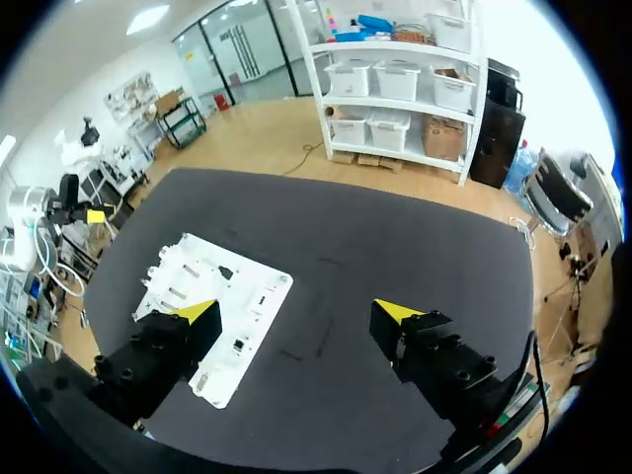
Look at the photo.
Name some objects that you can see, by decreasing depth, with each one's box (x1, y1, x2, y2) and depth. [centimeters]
- cardboard box: [155, 91, 180, 117]; 239.0 cm
- cardboard box: [332, 151, 356, 165]; 153.3 cm
- cardboard box: [357, 154, 380, 166]; 148.5 cm
- cardboard box: [379, 157, 403, 173]; 136.8 cm
- white plastic bin: [329, 117, 366, 145]; 134.9 cm
- white plastic bin: [366, 110, 411, 152]; 117.5 cm
- cardboard box: [422, 115, 465, 161]; 105.2 cm
- white plastic bin: [324, 59, 372, 97]; 102.1 cm
- white storage shelf: [323, 87, 474, 124]; 94.5 cm
- white plastic bin: [373, 60, 421, 101]; 89.3 cm
- white plastic bin: [432, 68, 474, 113]; 77.6 cm
- white plastic panel: [132, 234, 293, 409]; 32.3 cm

